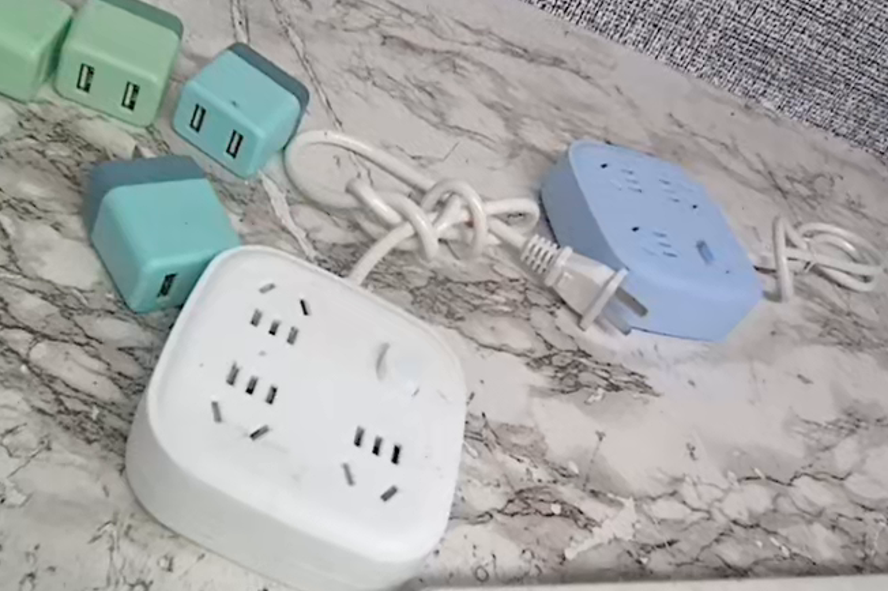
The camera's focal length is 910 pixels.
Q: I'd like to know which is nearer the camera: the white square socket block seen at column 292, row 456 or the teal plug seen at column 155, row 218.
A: The white square socket block is in front.
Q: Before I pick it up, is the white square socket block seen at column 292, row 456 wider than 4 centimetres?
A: yep
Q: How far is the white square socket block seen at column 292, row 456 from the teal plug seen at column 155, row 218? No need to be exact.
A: 9 centimetres or so.
